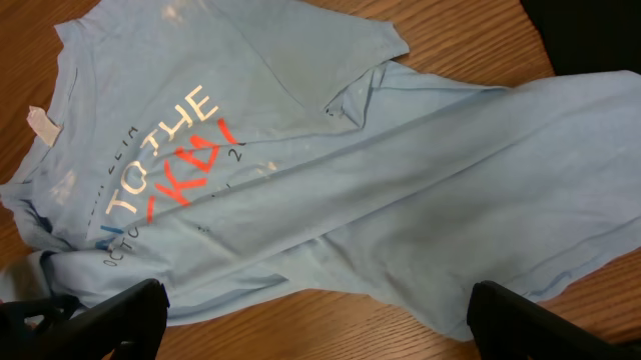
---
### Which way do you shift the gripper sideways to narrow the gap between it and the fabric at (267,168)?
Left.

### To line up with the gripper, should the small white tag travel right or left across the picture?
Right.

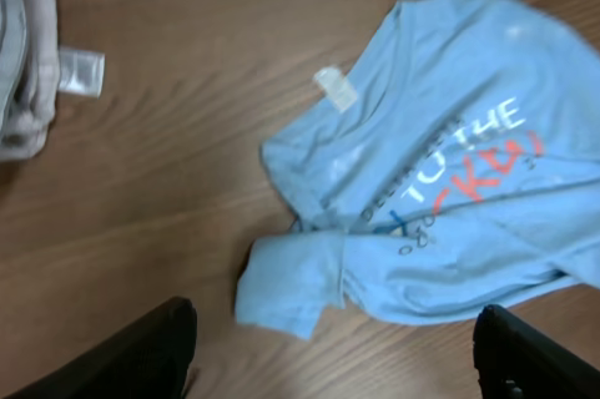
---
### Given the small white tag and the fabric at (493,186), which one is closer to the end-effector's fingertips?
The small white tag.

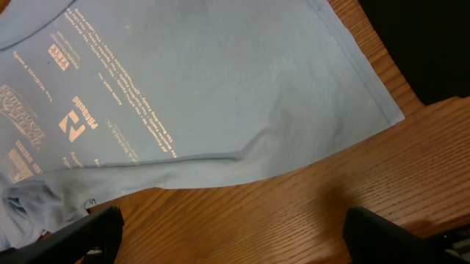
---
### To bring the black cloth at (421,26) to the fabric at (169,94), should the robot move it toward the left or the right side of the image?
Left.

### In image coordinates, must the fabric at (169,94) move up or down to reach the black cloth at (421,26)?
Up.

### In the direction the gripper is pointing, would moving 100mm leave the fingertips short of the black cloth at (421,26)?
Yes.

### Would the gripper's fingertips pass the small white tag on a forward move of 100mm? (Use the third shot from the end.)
No.

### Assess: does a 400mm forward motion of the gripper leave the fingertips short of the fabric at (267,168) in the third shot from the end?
No.

